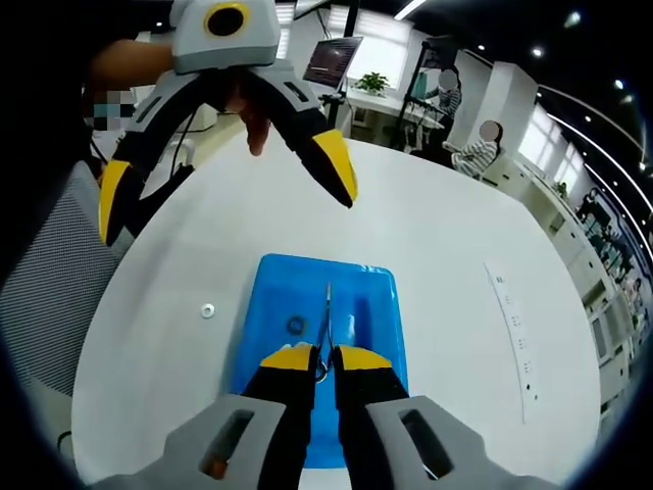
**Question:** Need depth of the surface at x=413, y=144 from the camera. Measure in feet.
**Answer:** 6.3 feet.

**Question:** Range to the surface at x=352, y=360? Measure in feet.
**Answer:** 0.3 feet.

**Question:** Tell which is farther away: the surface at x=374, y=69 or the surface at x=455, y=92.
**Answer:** The surface at x=374, y=69.

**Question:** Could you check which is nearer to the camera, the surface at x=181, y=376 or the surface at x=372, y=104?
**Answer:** The surface at x=181, y=376.

